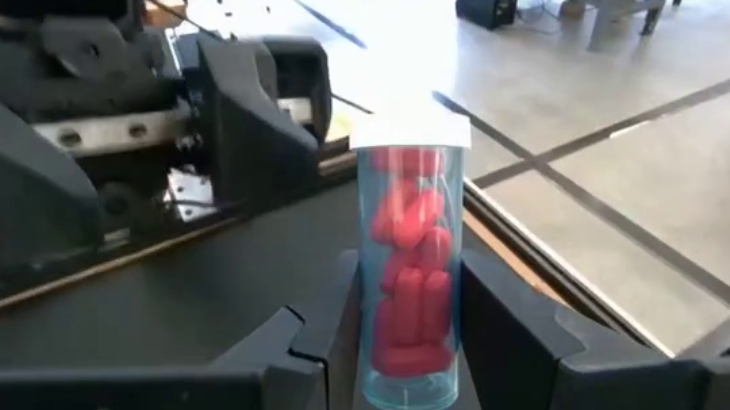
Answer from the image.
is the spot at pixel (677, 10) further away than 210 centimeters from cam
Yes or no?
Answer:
yes
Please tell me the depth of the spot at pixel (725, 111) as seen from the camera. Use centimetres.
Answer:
222
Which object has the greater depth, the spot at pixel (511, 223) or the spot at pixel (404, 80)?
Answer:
spot at pixel (404, 80)
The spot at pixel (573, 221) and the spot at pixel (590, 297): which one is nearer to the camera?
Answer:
spot at pixel (590, 297)
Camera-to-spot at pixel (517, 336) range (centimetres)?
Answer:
7
